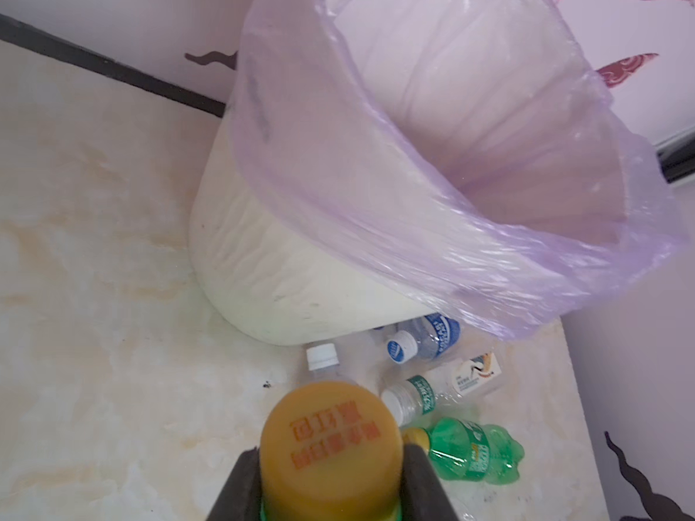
Query: How far from the camera would you say the bin near (273, 255) is? (Unit: millimetres)
Result: Close to 257 millimeters.
Query: How far is the bin near (273, 255) from the surface at (468, 49)? (Unit: millimetres)
Result: ~252 millimeters
Query: Estimate the true distance between the surface at (260, 305) and the surface at (672, 413). (Unit: millimetres)
Result: About 689 millimeters.
Query: From the surface at (202, 245), how far is the surface at (206, 452)? (Unit: millimetres)
Result: Approximately 173 millimeters.
Query: what depth is the surface at (252, 90) at
(Unit: millimetres)
Result: Its depth is about 199 millimeters.
Query: which is nearer, the surface at (206, 452) or the surface at (672, 413)
Result: The surface at (206, 452), it seems.
Query: How far off is the surface at (468, 49) from whoever took this picture? (Unit: millimetres)
Result: It's roughly 353 millimeters from the lens.
Query: Distance from the surface at (15, 436) to the surface at (252, 90)? (Unit: millimetres)
Result: Looks like 296 millimeters.
